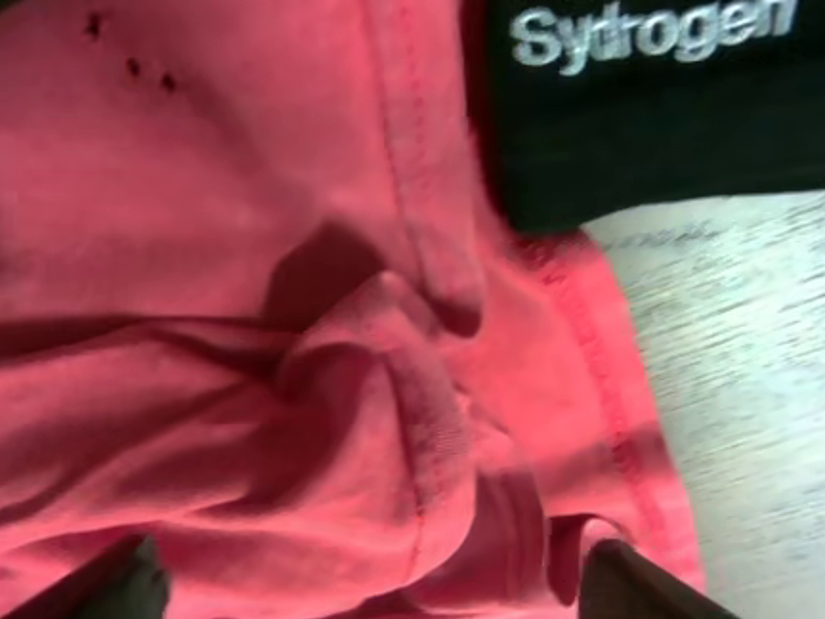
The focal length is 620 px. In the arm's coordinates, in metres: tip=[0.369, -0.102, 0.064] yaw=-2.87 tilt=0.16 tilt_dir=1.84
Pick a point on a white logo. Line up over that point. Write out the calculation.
White logo: pixel (608, 37)
Spot straight below the gripper: (371, 390)
Offset right in the picture ~ 0.042 m
Offset up in the picture ~ 0.066 m
Picture right, in the arm's axes = (cos(yaw), sin(yaw)) = (cos(-2.87), sin(-2.87)) = (-0.963, -0.268)
Picture up, in the arm's axes = (-sin(yaw), cos(yaw)) = (0.268, -0.963)
Move = offset right * picture right + offset up * picture up = 0.042 * (-0.963, -0.268) + 0.066 * (0.268, -0.963) = (-0.023, -0.075) m
Target = tip + move = (0.369, -0.102) + (-0.023, -0.075) = (0.346, -0.177) m
Distance to move = sqrt((-0.023)**2 + (-0.075)**2) = 0.078 m
Lined up already (within 0.02 m)? 0.078 >= 0.02, so no
